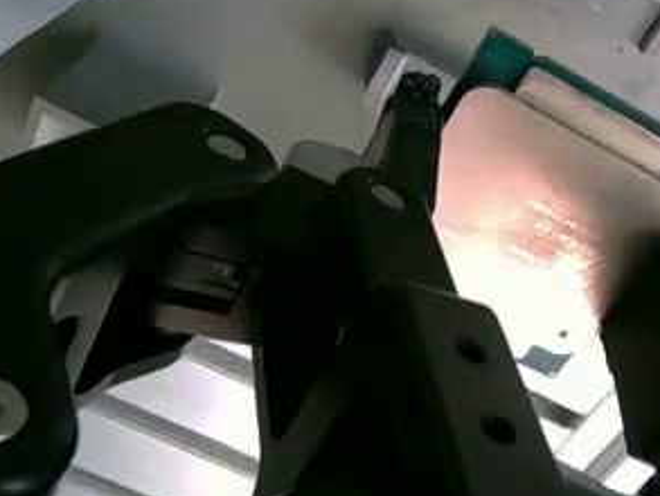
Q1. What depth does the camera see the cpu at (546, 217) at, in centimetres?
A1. roughly 14.2 centimetres

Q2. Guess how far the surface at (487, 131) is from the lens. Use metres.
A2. roughly 0.136 metres

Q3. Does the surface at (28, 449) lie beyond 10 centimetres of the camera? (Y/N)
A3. N

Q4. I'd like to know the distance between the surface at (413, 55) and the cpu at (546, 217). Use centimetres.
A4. roughly 9.7 centimetres

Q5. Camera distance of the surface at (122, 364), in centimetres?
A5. roughly 10.4 centimetres

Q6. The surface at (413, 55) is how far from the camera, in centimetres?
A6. roughly 22.8 centimetres

